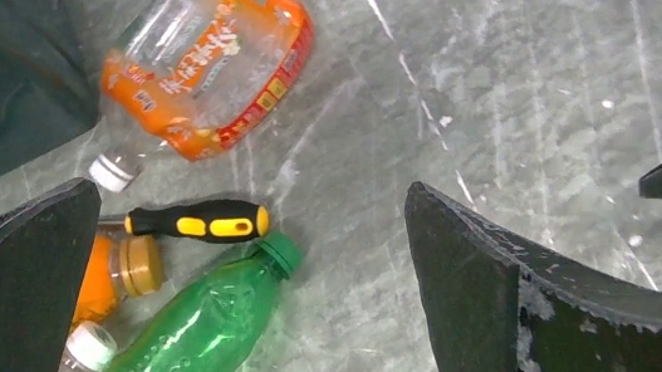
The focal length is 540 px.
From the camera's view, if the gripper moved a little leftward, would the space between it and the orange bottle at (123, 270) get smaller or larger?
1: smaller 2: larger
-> 1
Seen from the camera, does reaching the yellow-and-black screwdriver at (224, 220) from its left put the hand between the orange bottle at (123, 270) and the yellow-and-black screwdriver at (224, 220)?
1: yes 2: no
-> 1
